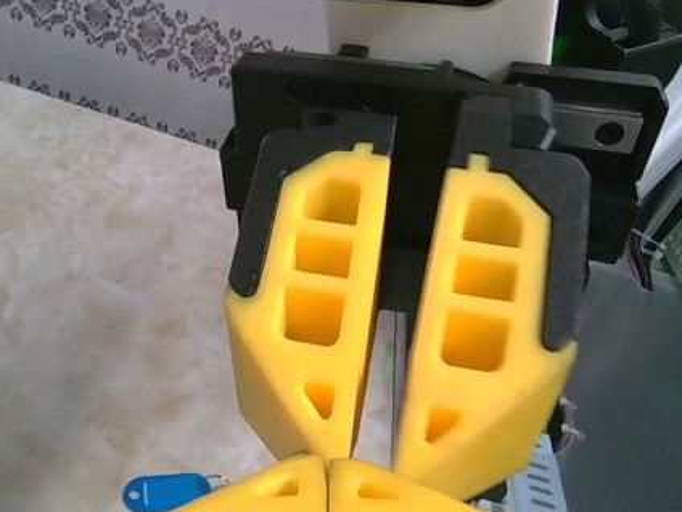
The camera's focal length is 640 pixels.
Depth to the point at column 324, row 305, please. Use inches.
4.3 in, roughly.
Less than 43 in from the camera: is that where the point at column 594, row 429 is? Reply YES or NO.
YES
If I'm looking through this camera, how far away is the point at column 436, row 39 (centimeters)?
That's 14.5 cm.
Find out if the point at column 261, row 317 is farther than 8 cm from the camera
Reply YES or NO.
YES
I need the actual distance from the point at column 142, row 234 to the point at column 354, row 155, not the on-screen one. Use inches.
I get 17.3 in.
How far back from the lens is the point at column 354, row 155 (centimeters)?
12.4 cm from the camera.
